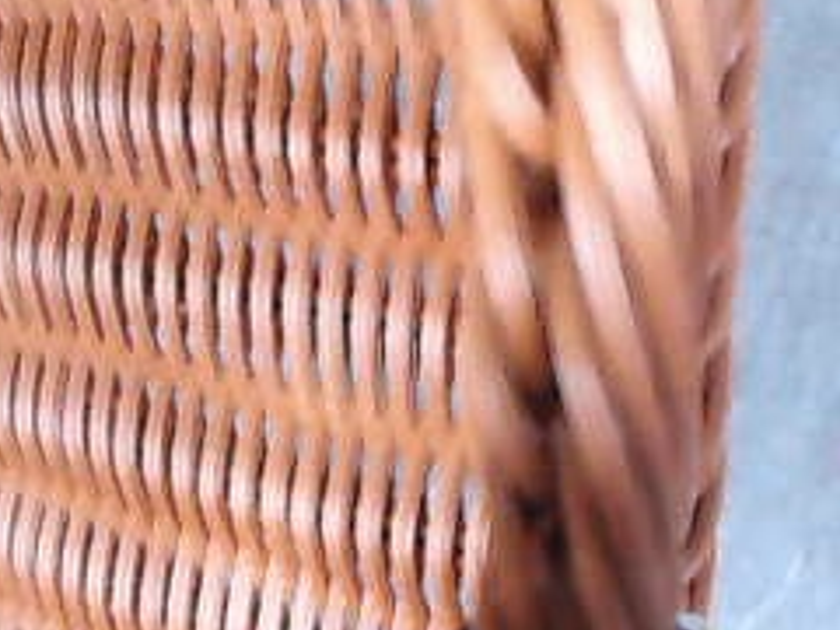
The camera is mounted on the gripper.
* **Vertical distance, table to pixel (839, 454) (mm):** 0
